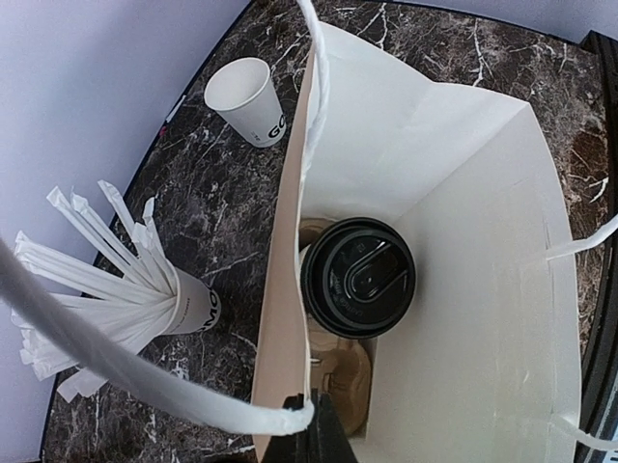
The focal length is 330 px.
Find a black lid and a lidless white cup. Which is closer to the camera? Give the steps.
Black lid: at (357, 274), depth ≈ 23.1 cm
Lidless white cup: at (238, 92), depth ≈ 39.7 cm
Depths: 23.1 < 39.7
Closer to the camera: black lid
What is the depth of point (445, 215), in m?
0.246
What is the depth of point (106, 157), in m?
0.489
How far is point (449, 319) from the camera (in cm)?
22.3
